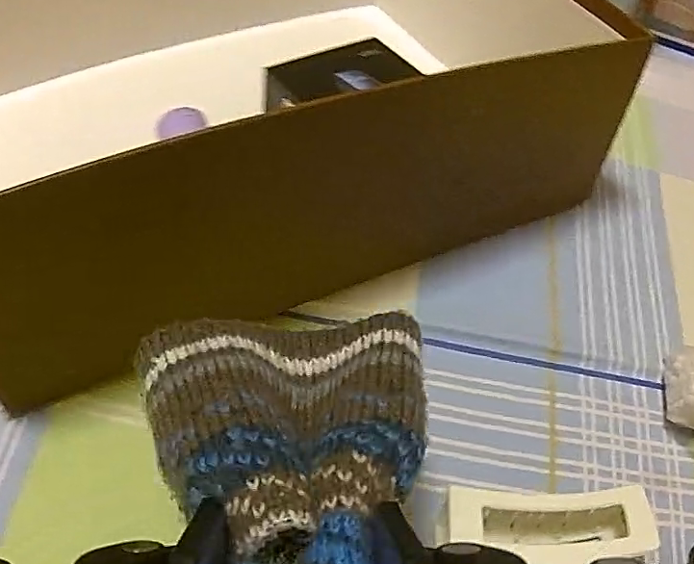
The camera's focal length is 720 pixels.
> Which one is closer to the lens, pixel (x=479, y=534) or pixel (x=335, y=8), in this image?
pixel (x=479, y=534)
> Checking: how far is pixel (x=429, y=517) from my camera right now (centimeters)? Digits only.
27.6
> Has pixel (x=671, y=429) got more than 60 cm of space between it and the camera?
no
